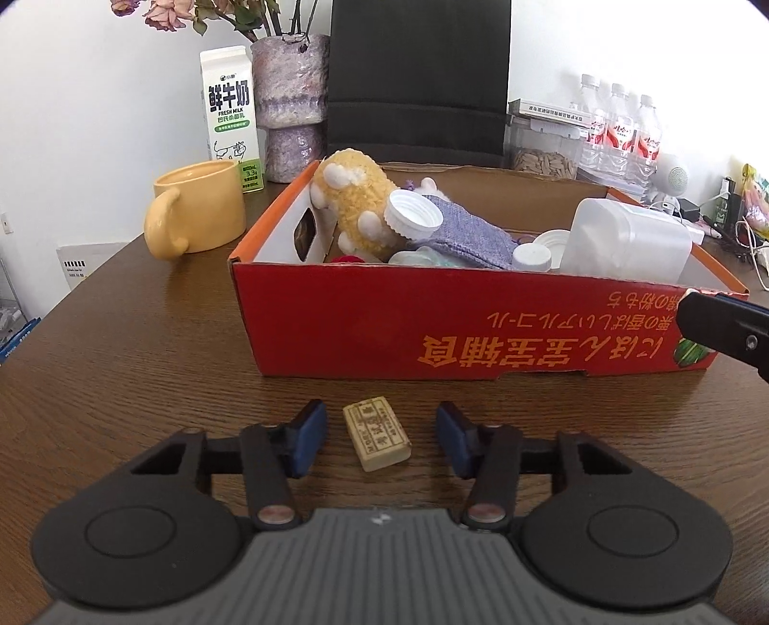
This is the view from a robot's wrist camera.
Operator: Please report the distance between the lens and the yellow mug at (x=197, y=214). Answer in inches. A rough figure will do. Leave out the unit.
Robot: 12
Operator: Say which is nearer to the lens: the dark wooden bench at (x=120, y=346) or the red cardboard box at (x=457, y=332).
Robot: red cardboard box
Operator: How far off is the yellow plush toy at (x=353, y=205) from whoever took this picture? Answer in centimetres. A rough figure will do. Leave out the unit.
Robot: 26
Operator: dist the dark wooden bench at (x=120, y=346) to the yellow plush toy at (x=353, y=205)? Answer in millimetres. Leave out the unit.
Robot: 205
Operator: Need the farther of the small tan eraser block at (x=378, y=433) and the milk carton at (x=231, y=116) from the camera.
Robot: milk carton
